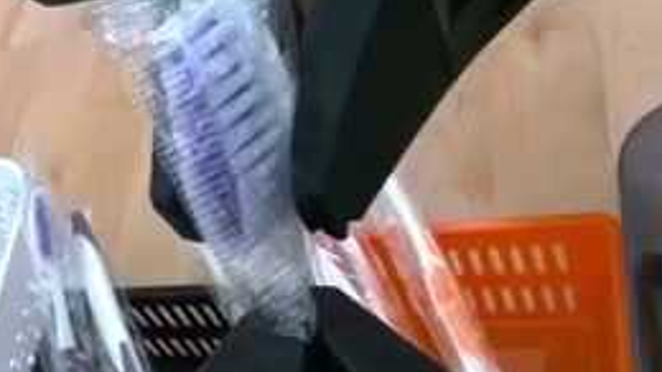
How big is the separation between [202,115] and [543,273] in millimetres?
226

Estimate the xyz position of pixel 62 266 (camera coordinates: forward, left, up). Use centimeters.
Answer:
(31.3, 10.5, -3.1)

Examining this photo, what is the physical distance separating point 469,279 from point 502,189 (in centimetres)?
6.2

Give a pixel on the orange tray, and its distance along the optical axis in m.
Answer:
(535, 279), 0.301 m

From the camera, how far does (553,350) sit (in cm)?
31.2

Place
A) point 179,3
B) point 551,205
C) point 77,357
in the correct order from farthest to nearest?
point 551,205 > point 77,357 > point 179,3

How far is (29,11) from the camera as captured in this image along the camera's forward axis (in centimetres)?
54.0

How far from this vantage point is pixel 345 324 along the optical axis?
0.094 meters

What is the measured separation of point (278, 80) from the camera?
0.316 feet

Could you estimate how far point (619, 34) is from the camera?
37.6 centimetres

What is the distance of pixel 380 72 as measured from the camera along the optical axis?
0.325 feet

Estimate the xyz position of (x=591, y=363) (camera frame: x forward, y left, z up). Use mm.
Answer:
(306, -90, -62)

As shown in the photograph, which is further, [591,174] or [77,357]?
[591,174]

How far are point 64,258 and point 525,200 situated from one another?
187 mm

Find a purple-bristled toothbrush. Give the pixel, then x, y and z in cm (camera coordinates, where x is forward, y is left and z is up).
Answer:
(227, 123), at (9.2, 1.2, 0.7)

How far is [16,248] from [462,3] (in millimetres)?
245

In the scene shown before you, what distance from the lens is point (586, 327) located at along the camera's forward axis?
0.312m

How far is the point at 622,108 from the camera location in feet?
1.171
